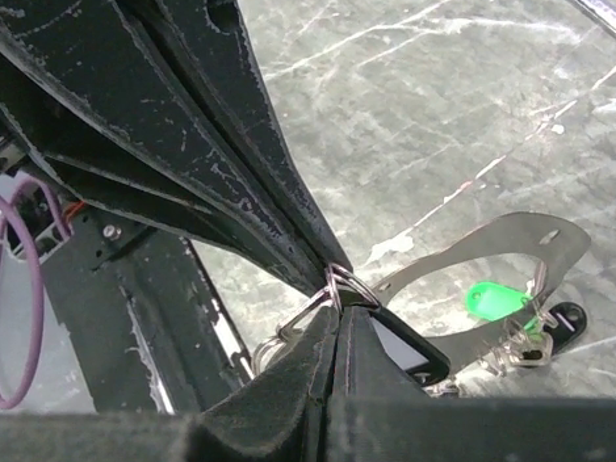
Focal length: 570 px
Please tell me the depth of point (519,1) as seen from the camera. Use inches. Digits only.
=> 16.1
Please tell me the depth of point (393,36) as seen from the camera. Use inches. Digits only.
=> 17.5
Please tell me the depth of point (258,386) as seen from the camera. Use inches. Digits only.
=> 3.6
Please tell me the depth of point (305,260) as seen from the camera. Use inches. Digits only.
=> 5.8
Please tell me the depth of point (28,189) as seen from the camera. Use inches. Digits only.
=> 21.7
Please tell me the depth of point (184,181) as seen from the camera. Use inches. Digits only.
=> 4.9
